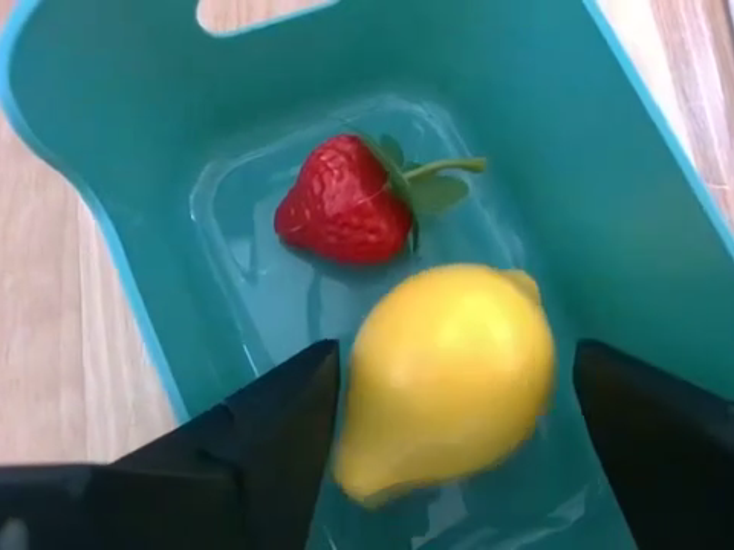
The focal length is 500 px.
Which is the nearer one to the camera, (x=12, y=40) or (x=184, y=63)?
(x=12, y=40)

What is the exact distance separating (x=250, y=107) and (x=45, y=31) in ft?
0.161

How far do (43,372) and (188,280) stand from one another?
0.044 m

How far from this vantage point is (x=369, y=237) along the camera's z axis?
11.9 centimetres

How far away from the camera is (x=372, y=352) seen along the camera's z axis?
0.100 metres

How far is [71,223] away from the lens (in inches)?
5.44

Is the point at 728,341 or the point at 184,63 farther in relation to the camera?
the point at 184,63

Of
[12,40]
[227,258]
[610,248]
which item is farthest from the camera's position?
[227,258]

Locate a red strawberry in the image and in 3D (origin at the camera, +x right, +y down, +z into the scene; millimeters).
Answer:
(344, 200), at (-5, -17, 116)

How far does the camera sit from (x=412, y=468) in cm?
9.5

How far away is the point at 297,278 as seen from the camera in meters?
0.133

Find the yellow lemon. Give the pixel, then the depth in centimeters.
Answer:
(451, 375), 9.1 centimeters

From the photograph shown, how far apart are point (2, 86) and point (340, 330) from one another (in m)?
0.082

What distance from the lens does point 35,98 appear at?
0.086 meters

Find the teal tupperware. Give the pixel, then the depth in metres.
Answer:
[124,184], 0.108 metres

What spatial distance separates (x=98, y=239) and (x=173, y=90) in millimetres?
49

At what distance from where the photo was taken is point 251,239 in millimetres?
134

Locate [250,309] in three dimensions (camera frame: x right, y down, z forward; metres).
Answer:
(-0.030, 0.009, 0.130)

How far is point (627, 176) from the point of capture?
0.094 meters

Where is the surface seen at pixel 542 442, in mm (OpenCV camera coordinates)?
(46, 44, 126)
